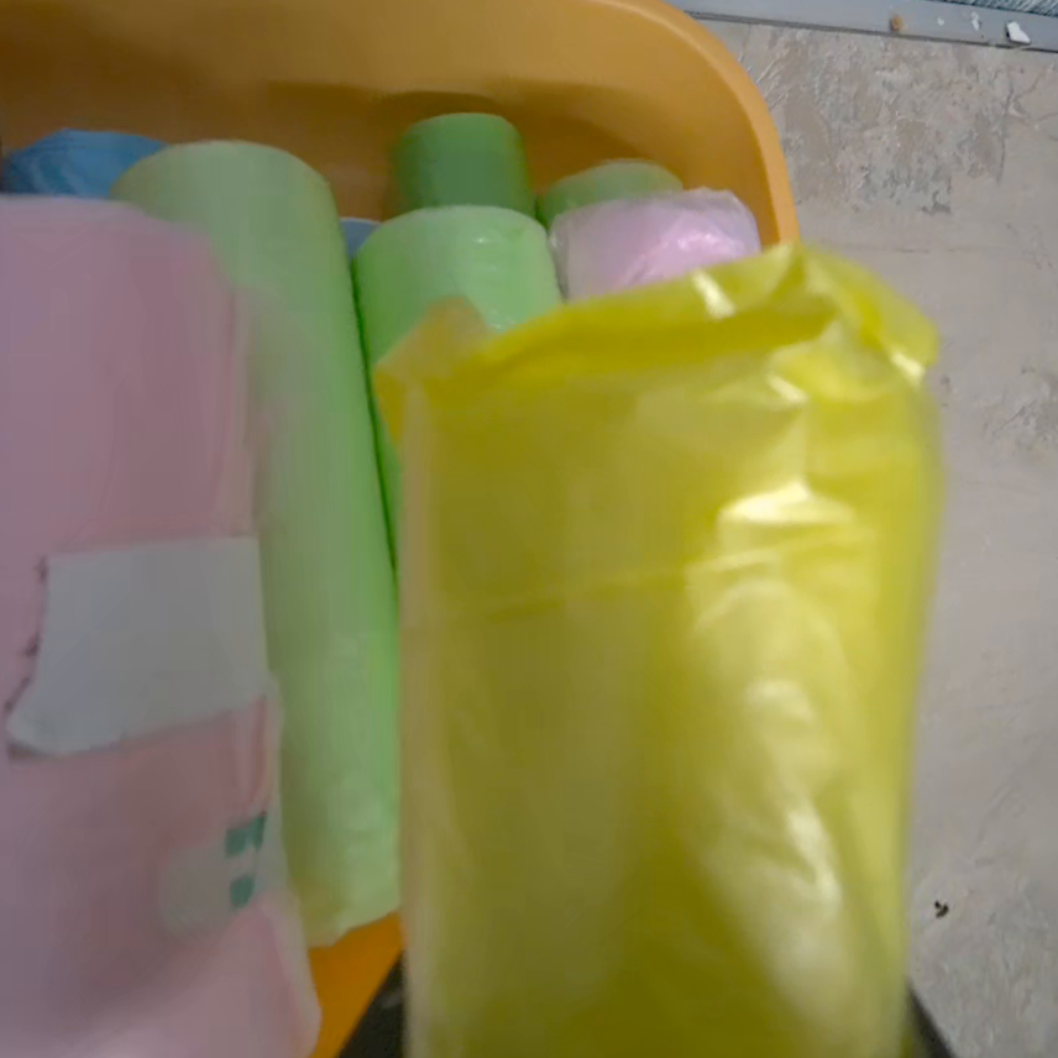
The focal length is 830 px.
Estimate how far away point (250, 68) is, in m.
0.229
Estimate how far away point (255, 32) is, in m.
0.218
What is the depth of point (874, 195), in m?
0.359
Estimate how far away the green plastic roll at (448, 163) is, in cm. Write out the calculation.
Actual span ≈ 3.8 cm
Opposite edges: (393, 163), (525, 163)
Span in pixels = 525 − 393 = 132 px
Depth = focal length × actual span ÷ span in pixels = 830 × 3.8 ÷ 132 = 23.9 cm
